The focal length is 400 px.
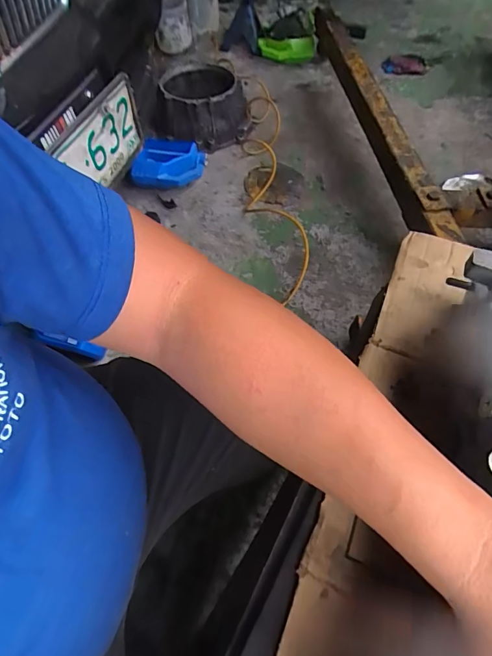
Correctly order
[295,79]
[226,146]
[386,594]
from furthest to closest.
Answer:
[295,79]
[226,146]
[386,594]

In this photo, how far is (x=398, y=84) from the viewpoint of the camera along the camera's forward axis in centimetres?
158.7

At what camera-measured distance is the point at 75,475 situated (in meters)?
0.285

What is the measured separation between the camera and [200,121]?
1241 millimetres

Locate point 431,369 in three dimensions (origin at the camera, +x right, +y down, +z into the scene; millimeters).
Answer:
(204, 45, 440)

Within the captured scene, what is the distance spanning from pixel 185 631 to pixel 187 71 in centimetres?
147.7

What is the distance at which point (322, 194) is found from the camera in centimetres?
126.6

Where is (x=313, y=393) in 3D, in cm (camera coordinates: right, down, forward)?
(3.7, 3.6, 22.3)

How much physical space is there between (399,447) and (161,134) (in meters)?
1.341

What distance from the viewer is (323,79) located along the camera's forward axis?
146.0cm

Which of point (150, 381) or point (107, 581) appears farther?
point (150, 381)

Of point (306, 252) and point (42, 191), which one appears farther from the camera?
point (306, 252)

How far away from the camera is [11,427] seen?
23.4 centimetres

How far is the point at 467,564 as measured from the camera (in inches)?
7.19

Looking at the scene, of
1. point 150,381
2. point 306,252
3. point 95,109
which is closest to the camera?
point 150,381

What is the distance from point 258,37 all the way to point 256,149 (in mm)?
593

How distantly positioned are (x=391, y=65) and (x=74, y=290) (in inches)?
68.57

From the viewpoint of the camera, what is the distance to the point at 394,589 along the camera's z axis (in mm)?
327

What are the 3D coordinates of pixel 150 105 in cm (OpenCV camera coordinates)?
(-27.8, -64.6, 116.5)

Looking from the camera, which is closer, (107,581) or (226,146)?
(107,581)

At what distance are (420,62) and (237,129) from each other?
830 millimetres

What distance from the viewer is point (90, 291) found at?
0.220m

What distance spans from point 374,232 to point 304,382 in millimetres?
1119
